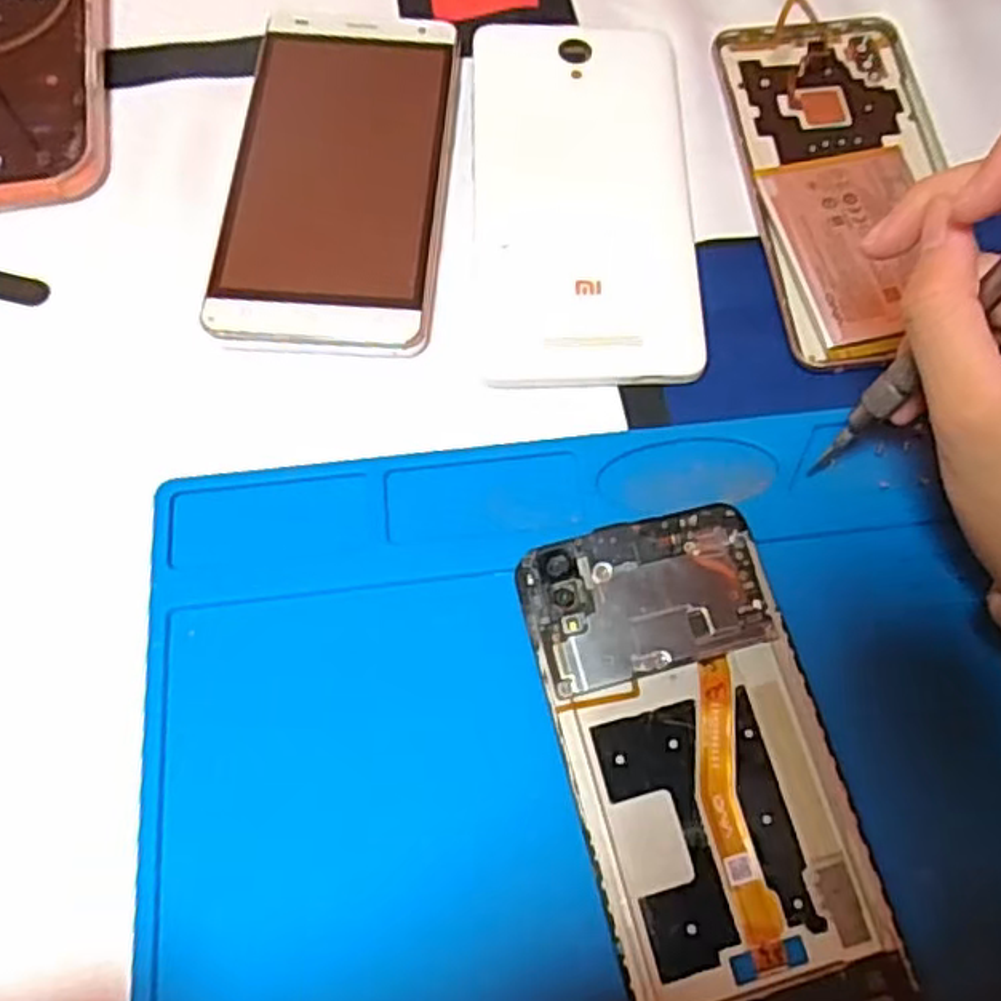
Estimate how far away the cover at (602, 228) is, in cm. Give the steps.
Endpoints: (580, 27), (591, 385)
Actual size ≈ 12.6 cm
Size in the image = sqrt((591 - 580)^2 + (385 - 27)^2) = 358 px
Focal length ≈ 930 px
Depth = focal length * actual size / size in the image = 930 * 12.6 / 358 = 32.7 cm
